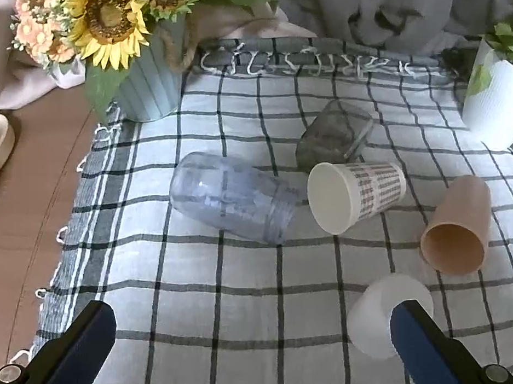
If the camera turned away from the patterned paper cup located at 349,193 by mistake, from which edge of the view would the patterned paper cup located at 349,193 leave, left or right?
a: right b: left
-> a
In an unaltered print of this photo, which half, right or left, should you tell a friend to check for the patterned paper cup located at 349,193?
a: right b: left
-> a
